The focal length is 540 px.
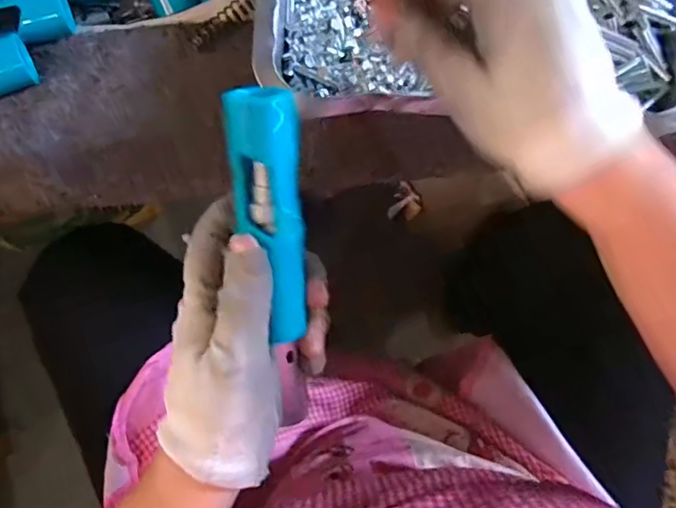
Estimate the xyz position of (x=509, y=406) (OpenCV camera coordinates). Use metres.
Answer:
(0.139, 0.125, 0.479)

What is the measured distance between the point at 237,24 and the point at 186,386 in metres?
0.21

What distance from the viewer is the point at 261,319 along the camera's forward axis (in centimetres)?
23.6

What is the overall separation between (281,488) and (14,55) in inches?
13.57

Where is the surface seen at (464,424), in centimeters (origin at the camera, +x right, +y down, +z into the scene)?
(10.6, 14.5, 49.7)

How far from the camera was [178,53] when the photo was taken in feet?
1.02

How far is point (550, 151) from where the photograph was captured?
225 mm

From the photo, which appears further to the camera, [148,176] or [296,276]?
[148,176]

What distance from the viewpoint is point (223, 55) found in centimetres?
31.5

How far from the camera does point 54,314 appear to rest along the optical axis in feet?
1.48

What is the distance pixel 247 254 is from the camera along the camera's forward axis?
0.23 m

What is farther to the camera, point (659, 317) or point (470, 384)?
point (470, 384)

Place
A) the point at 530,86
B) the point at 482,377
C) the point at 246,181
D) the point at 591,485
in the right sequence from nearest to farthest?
the point at 530,86
the point at 246,181
the point at 591,485
the point at 482,377

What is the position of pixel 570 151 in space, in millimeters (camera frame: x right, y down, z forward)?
(90, -41, 223)

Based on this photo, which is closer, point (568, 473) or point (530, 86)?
point (530, 86)

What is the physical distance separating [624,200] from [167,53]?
0.25 metres

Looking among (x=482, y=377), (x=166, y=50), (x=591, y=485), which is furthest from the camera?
(x=482, y=377)

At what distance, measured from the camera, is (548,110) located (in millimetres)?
215

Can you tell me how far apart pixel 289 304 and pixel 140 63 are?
172mm

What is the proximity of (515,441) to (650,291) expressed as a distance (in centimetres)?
24.5

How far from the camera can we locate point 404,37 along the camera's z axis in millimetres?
232

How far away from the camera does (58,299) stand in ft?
1.48

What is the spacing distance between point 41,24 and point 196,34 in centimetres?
9.0
